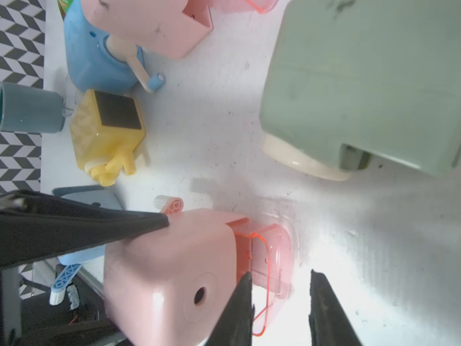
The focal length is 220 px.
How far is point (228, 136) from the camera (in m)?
0.179
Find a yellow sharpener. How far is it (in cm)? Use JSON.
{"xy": [106, 132], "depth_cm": 21.6}
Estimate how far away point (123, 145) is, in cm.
23.8
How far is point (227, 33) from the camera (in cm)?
18.1
